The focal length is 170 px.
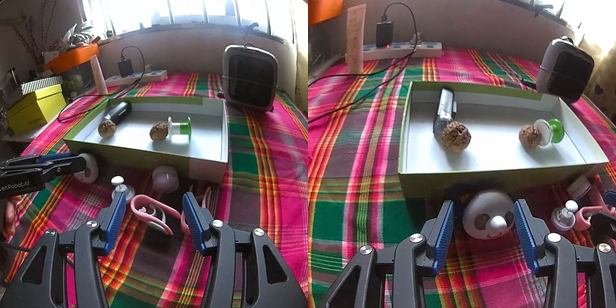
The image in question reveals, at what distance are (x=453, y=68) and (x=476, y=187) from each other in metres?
0.296

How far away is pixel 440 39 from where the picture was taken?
477mm

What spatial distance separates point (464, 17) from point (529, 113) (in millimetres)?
426

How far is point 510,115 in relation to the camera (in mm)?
247

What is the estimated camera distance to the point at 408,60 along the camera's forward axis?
340 millimetres

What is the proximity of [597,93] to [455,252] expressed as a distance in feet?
2.820

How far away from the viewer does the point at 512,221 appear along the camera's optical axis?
0.126 m

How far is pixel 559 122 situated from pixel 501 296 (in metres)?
0.209

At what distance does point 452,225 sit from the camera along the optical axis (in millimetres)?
108

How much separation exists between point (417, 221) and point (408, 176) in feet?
0.129

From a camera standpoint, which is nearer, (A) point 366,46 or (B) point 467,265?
(B) point 467,265

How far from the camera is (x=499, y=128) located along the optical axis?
8.72 inches

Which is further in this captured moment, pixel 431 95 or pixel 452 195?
pixel 431 95

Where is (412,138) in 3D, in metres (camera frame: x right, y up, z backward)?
(-0.054, 0.017, -0.186)

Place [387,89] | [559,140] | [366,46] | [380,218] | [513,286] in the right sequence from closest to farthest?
[513,286] < [380,218] < [559,140] < [387,89] < [366,46]

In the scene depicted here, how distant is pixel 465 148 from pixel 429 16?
498 mm

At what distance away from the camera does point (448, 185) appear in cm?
13.4

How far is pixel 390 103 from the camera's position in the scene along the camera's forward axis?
226 millimetres

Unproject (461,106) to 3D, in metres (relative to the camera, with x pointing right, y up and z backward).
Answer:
(-0.002, 0.067, -0.239)

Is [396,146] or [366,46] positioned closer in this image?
[396,146]

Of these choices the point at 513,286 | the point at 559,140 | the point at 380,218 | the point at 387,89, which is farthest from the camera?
the point at 387,89

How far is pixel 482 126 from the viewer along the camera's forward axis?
0.218 m

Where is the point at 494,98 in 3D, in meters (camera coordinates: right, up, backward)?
(0.047, 0.082, -0.245)
